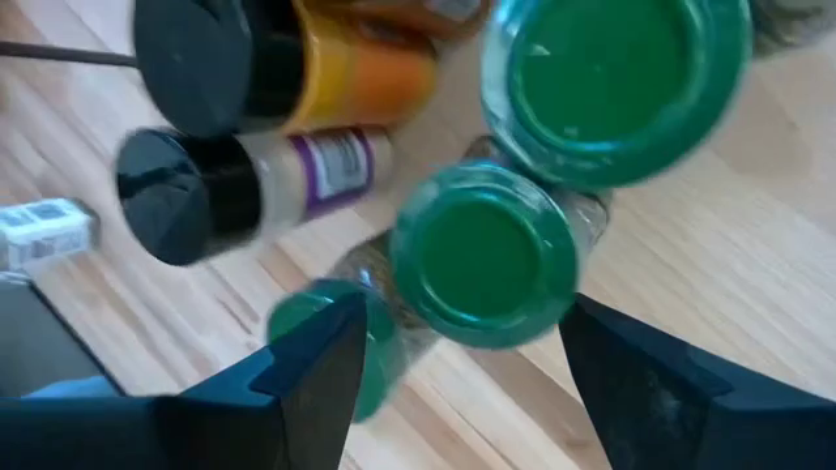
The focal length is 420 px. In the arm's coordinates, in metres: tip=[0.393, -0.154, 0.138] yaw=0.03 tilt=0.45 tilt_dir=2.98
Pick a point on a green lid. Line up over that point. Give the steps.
Green lid: at (486, 269)
Spot straight below the gripper: (467, 307)
Offset right in the picture ~ 0.007 m
Offset up in the picture ~ 0.014 m
Picture right, in the arm's axes = (cos(yaw), sin(yaw)) = (cos(0.03), sin(0.03)) = (1.000, 0.030)
Picture up, in the arm's axes = (-sin(yaw), cos(yaw)) = (-0.030, 1.000)
Move = offset right * picture right + offset up * picture up = 0.007 * (1.000, 0.030) + 0.014 * (-0.030, 1.000) = (0.007, 0.014) m
Target = tip + move = (0.393, -0.154) + (0.007, 0.014) = (0.400, -0.140) m
Length of the move = sqrt(0.007**2 + 0.014**2) = 0.016 m
Lined up before moving (within 0.02 m)? 0.016 < 0.02, so yes
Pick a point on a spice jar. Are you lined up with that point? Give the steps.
Spice jar: at (222, 191)
Spot straight below the gripper: (467, 307)
Offset right in the picture ~ -0.080 m
Offset up in the picture ~ 0.024 m
Picture right, in the arm's axes = (cos(yaw), sin(yaw)) = (cos(0.03), sin(0.03)) = (1.000, 0.030)
Picture up, in the arm's axes = (-sin(yaw), cos(yaw)) = (-0.030, 1.000)
Move = offset right * picture right + offset up * picture up = -0.080 * (1.000, 0.030) + 0.024 * (-0.030, 1.000) = (-0.081, 0.022) m
Target = tip + move = (0.393, -0.154) + (-0.081, 0.022) = (0.312, -0.132) m
Length of the move = sqrt((-0.081)**2 + 0.022**2) = 0.084 m
Lined up (within 0.02 m)? 0.084 >= 0.02, so no
